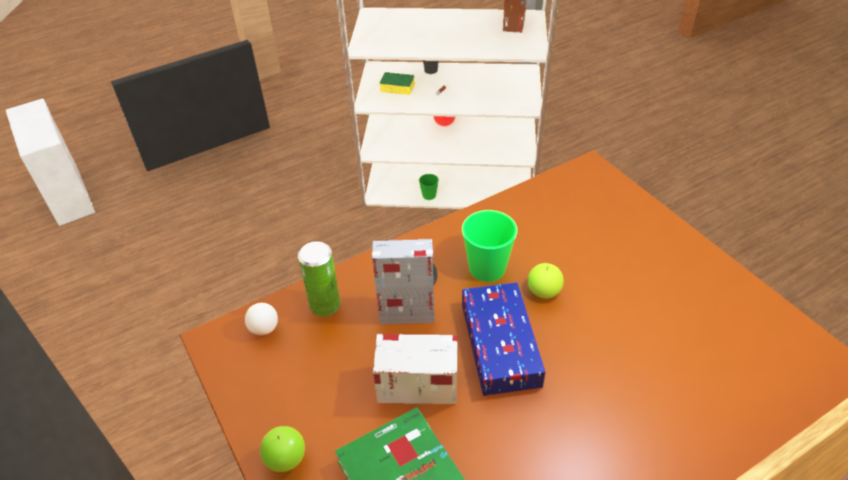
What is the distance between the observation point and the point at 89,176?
109.43 inches

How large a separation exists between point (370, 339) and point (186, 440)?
3.510 ft

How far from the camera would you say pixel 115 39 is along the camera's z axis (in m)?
3.546

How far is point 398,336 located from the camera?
1.042 meters

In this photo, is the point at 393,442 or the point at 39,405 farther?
the point at 393,442

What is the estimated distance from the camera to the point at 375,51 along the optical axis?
7.147 ft

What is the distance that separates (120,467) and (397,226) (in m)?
1.434

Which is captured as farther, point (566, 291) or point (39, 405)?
point (566, 291)

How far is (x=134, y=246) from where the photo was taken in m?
2.495

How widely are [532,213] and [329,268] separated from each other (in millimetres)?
441

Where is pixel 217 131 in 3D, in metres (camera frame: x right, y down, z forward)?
(-0.843, -0.443, 2.844)

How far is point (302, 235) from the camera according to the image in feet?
8.237

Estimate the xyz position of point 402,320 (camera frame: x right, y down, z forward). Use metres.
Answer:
(-0.036, 0.133, 1.155)

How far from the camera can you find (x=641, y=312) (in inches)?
45.87

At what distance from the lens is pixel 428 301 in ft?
3.680

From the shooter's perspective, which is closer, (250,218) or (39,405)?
(39,405)

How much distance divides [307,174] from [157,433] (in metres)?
1.161
